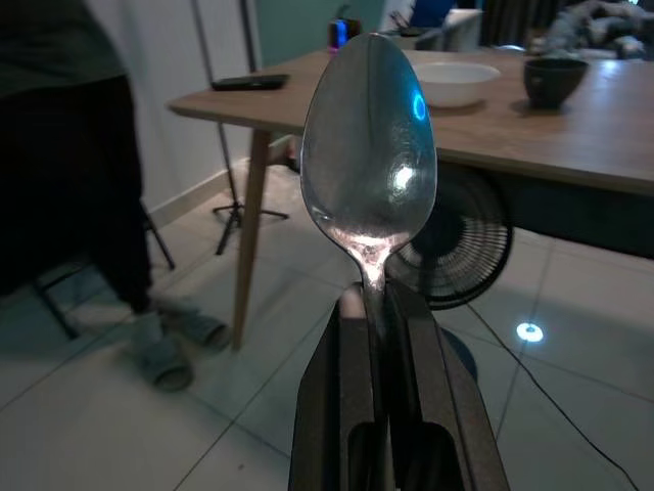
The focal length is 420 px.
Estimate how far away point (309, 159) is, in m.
0.126
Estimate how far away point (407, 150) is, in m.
0.119
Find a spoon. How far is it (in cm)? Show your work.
Location: (370, 143)
Opposite edges: (306, 205), (433, 205)
Apparent span = 433 - 306 = 127 px
Physical span: about 3.8 cm
Distance from the camera = focal length * physical span / apparent span = 420 * 3.8 / 127 = 12.6 cm
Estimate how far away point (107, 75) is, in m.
0.944
